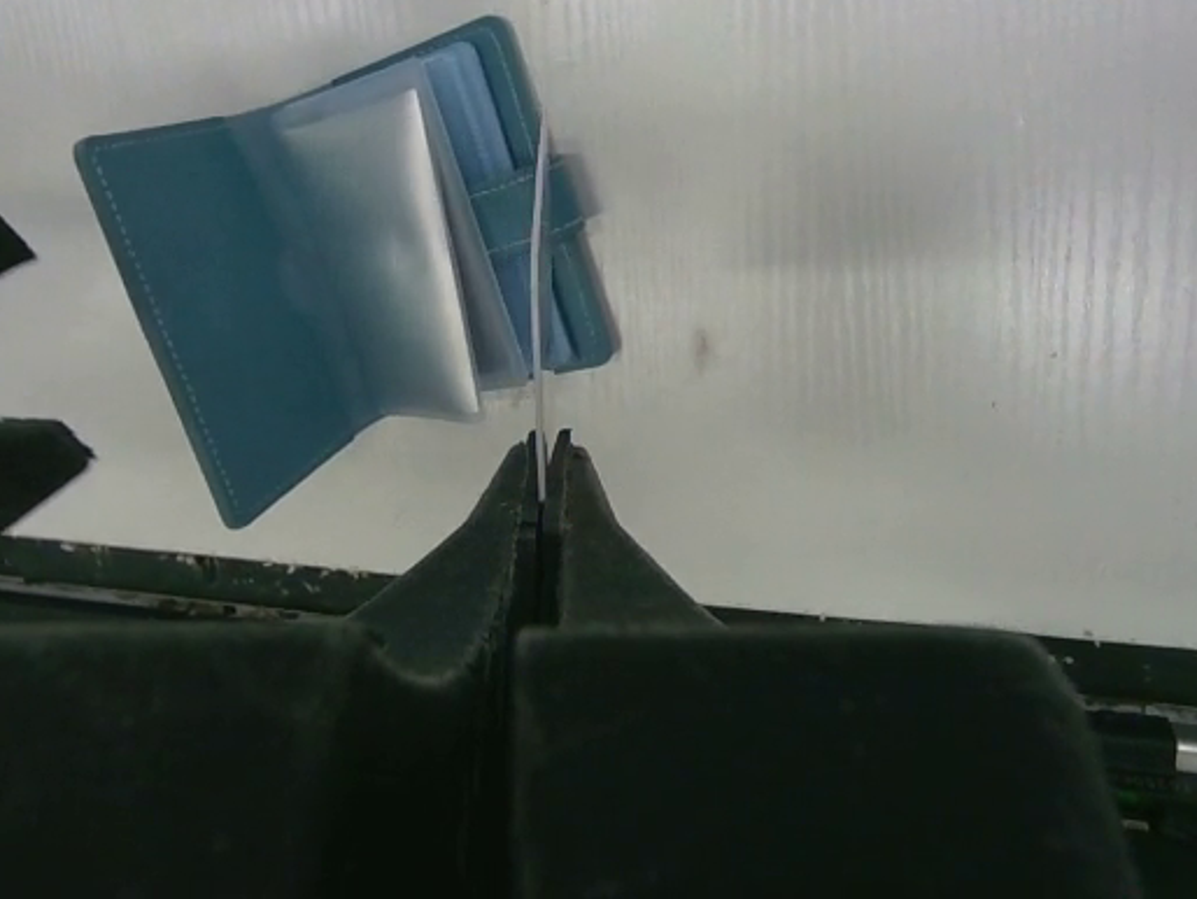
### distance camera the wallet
28.0 cm.

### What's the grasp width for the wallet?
10.7 cm.

